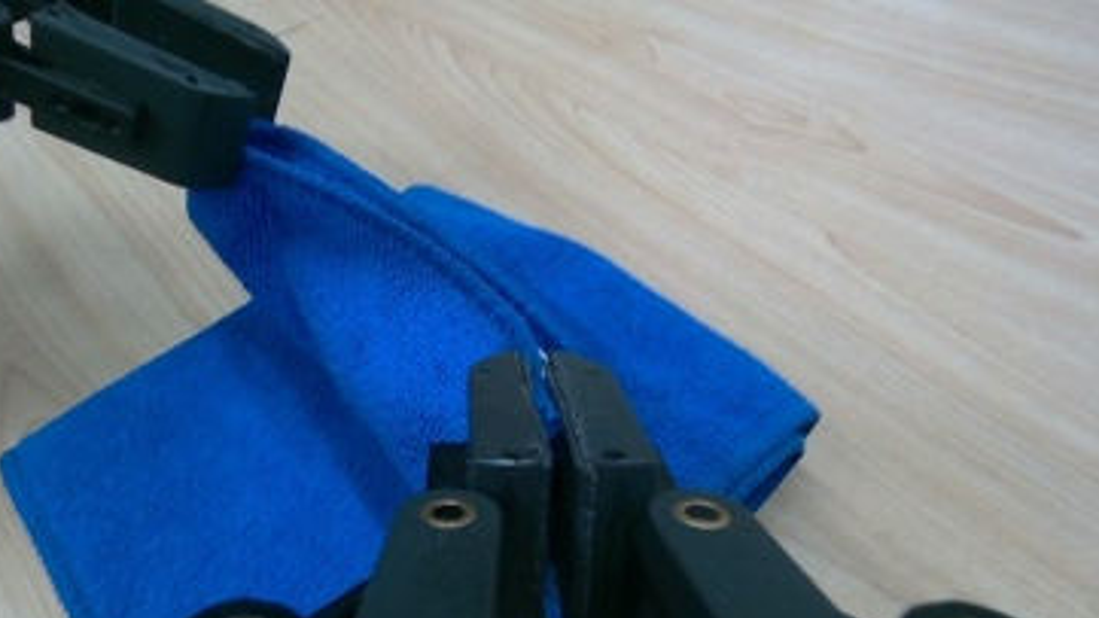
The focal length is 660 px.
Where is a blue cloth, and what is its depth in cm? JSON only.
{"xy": [211, 488], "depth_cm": 17.7}
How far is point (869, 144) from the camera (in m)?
0.25
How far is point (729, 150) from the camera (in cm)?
25.3
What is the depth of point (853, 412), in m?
0.18
